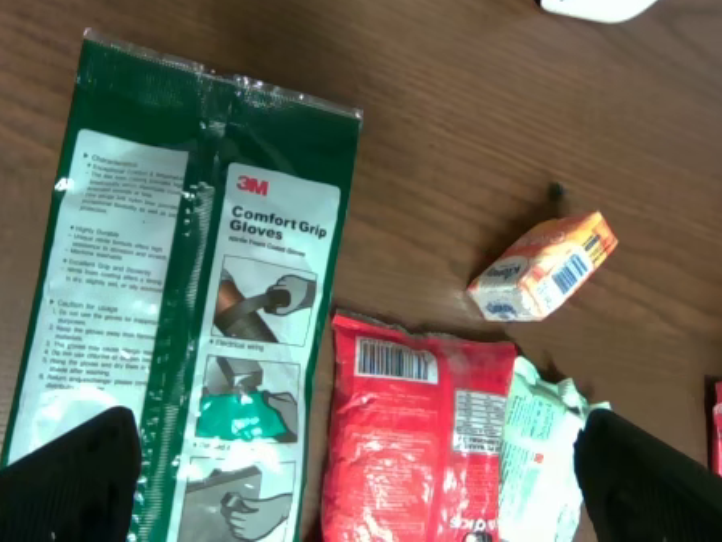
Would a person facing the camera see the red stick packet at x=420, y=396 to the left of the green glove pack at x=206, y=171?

Yes

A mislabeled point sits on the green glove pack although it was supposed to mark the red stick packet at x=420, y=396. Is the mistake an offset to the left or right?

Left

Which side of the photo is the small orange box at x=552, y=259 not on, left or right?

Left

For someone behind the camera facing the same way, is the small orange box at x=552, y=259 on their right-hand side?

Yes

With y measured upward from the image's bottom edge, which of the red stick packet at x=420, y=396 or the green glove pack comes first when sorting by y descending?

The green glove pack

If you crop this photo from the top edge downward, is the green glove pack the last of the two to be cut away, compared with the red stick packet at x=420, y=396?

No

